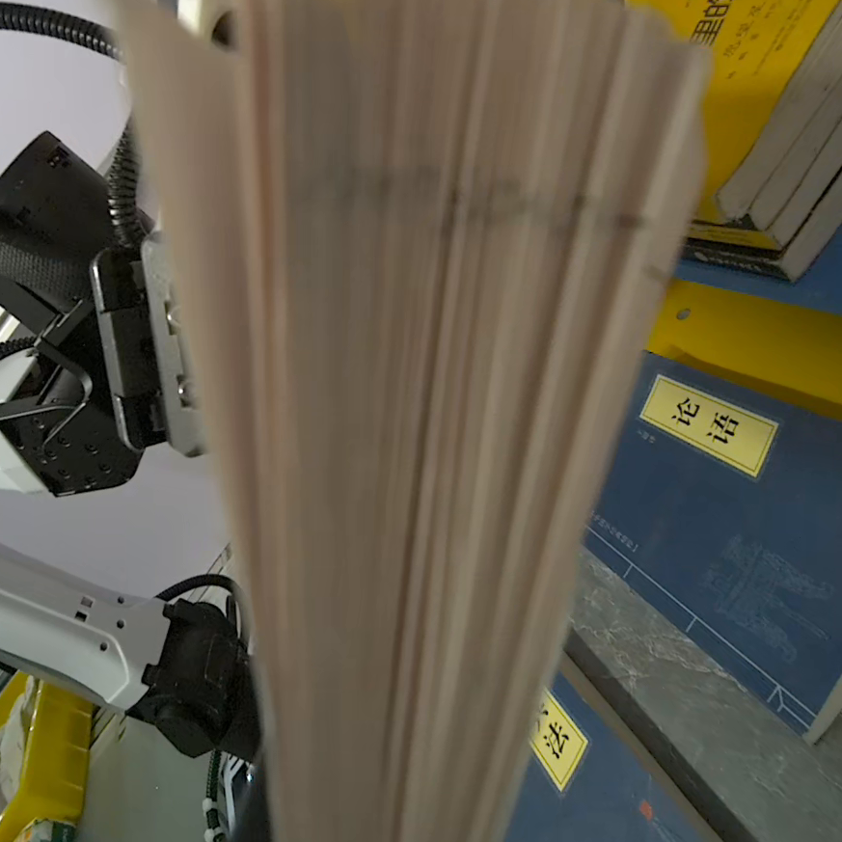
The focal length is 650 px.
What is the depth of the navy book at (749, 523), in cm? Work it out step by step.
True span: about 12.8 cm
Edges: (678, 627), (823, 417)
Span in the image = sqrt((823 - 678)^2 + (627 - 417)^2) = 255 px
Depth = focal length * true span / span in the image = 650 * 12.8 / 255 = 32.6 cm
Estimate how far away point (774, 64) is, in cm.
23.8
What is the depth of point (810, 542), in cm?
31.7
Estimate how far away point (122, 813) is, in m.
0.694
